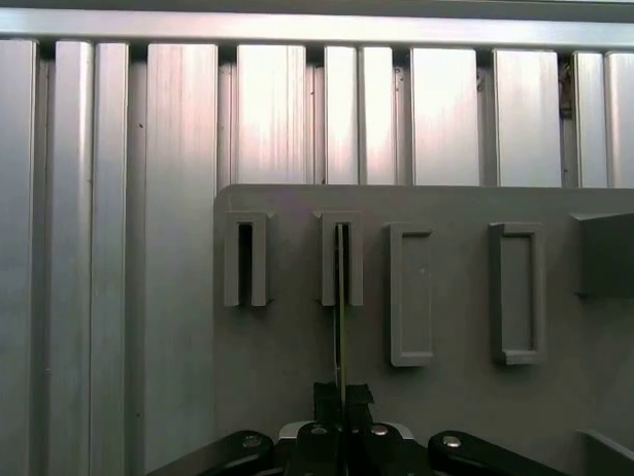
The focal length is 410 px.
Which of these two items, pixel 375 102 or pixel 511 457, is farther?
pixel 375 102

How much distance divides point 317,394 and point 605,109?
0.188 meters

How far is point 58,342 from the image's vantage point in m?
0.173

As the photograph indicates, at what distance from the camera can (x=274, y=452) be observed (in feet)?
0.342

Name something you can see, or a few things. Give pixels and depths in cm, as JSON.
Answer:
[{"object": "ribbed aluminium table", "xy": [110, 249], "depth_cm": 17.7}]

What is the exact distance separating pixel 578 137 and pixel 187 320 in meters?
0.200

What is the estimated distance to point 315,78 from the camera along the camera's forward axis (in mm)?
190

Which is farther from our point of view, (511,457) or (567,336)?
(567,336)

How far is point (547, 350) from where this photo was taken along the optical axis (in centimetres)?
17.8

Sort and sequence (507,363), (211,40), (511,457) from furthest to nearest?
1. (211,40)
2. (507,363)
3. (511,457)

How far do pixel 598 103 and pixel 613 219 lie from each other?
0.068 m

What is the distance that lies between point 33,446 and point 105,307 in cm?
6.6

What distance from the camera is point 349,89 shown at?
0.616ft

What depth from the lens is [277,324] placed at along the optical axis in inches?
6.74

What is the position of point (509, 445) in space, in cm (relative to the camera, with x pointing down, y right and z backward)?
(9.0, 8.4, -17.5)

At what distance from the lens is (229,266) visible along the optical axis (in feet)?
0.497

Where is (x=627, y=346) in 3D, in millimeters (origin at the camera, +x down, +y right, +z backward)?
(49, 138, -180)

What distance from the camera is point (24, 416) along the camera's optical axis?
16.9cm
